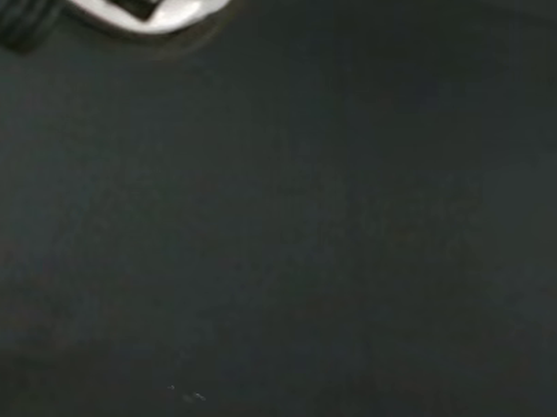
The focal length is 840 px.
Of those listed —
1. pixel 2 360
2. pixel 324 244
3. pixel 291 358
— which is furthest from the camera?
pixel 324 244

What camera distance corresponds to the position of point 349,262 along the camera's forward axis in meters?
0.490

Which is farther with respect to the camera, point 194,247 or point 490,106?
point 490,106

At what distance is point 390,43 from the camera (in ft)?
1.994

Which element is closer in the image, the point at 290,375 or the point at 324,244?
the point at 290,375

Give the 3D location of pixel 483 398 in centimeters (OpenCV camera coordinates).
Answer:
(11.5, 10.7, 46.5)

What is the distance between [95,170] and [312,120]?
0.147 meters

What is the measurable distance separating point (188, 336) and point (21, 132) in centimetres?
15.1

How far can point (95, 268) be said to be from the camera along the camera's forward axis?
1.452 ft

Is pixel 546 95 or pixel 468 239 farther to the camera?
pixel 546 95

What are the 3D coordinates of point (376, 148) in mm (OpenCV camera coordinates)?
(64, -39, 546)

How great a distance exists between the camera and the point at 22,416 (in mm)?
390

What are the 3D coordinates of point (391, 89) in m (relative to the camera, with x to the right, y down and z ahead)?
(0.078, -0.082, 0.581)

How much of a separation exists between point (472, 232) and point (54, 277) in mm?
258

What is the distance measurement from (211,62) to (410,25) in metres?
0.166

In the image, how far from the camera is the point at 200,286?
454 mm

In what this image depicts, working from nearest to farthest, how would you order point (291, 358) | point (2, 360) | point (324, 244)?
point (2, 360)
point (291, 358)
point (324, 244)

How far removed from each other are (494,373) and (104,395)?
0.720ft

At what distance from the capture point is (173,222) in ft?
1.546

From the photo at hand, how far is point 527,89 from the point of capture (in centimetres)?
62.2

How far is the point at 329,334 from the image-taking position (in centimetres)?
46.0

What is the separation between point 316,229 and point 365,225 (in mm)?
33

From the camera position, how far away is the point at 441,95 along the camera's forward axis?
1.940 ft
